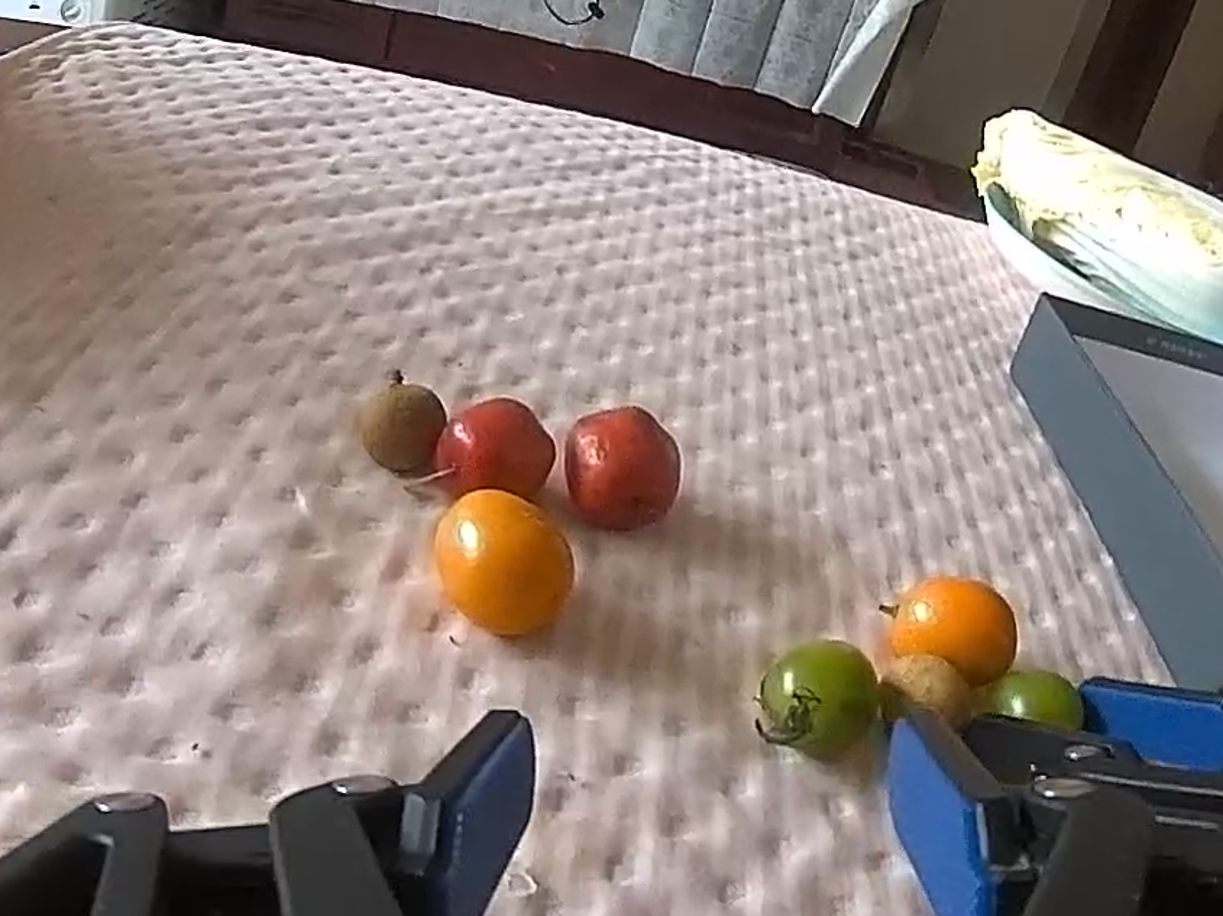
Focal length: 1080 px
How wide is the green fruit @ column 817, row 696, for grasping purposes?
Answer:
Maybe 3.0 centimeters.
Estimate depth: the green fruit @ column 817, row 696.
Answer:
Maybe 25.1 centimeters.
